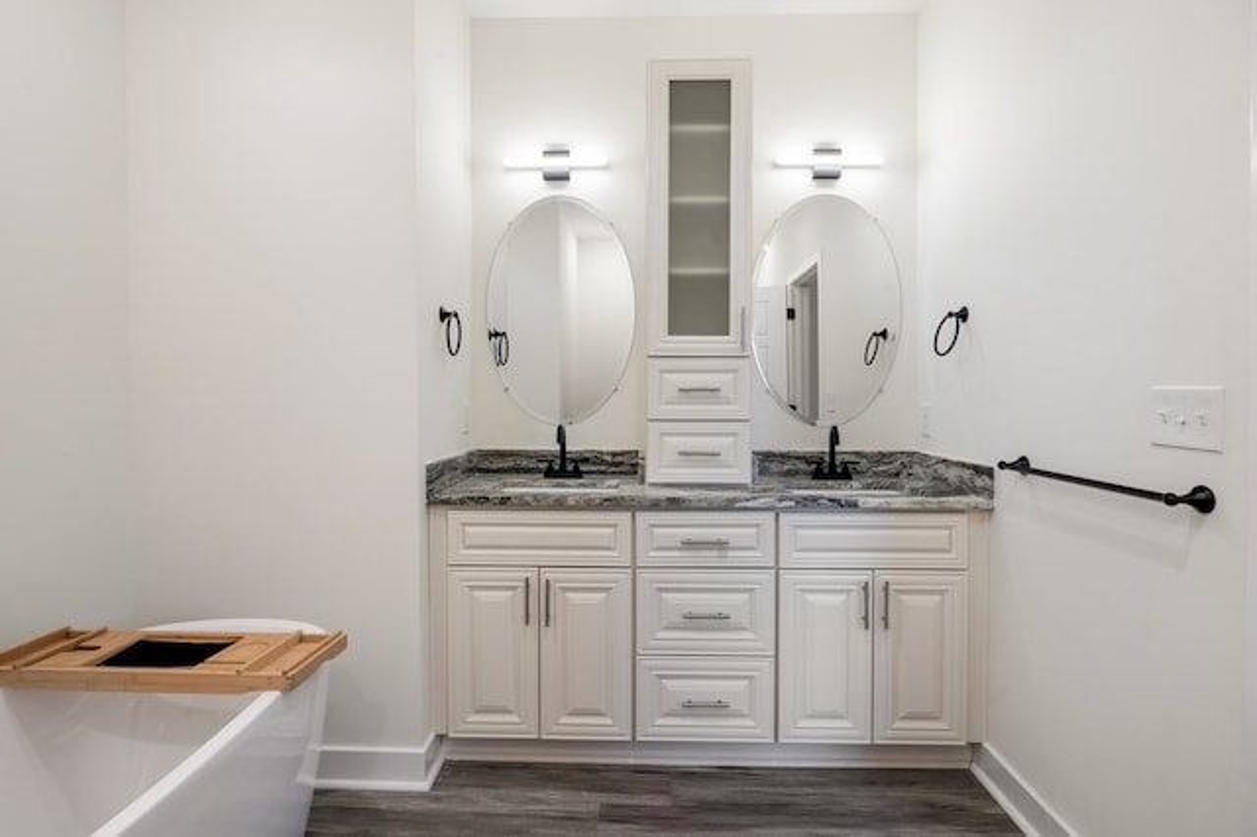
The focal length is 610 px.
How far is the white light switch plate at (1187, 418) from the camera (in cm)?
124.7
